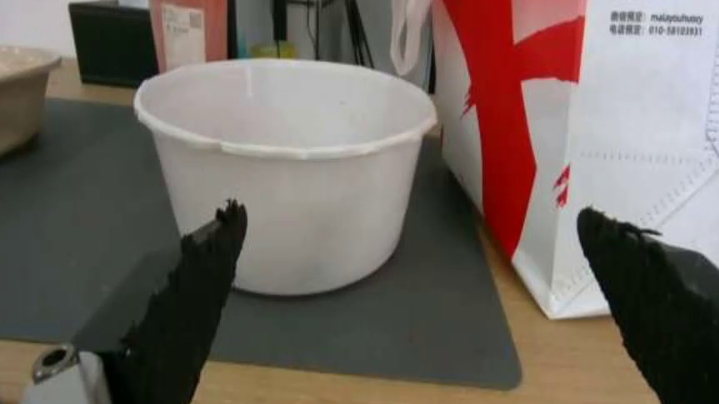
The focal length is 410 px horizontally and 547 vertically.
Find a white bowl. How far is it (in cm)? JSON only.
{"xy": [331, 129], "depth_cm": 43.6}
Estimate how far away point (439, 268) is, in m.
0.345
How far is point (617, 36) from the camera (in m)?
0.260
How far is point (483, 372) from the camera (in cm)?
26.3
